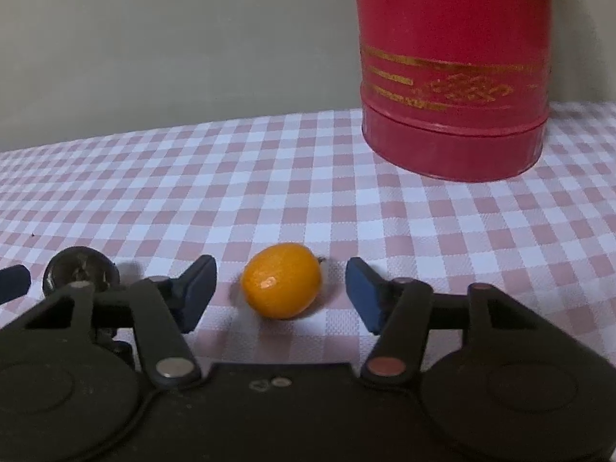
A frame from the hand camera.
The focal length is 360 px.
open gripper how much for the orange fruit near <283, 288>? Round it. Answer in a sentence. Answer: From the image, the width of the orange fruit near <283, 288> is estimated at 3 centimeters.
